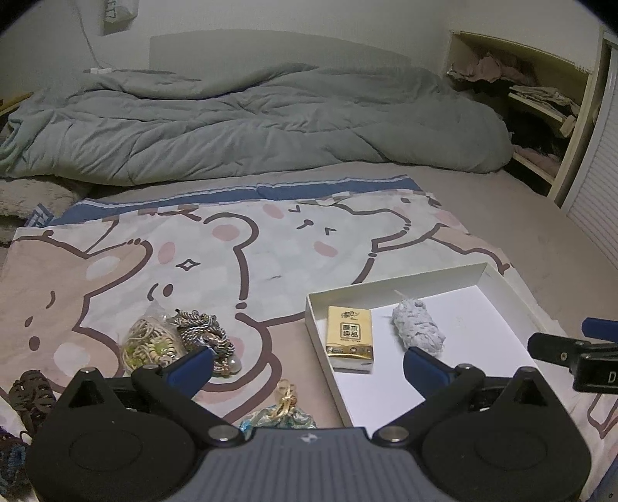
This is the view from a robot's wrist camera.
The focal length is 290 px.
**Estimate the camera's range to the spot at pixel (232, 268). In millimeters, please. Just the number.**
417

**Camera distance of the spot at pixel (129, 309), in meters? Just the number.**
0.338

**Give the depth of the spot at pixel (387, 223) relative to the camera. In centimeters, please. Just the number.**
54.7

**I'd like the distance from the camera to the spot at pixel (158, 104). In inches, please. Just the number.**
25.8

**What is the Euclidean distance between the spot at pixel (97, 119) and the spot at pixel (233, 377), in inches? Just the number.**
29.1

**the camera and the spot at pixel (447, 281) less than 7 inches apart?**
No.

